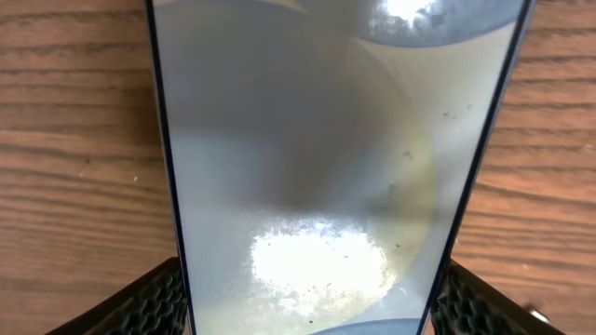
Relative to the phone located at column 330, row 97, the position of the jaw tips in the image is lower.
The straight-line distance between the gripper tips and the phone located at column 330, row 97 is 0.058 m.
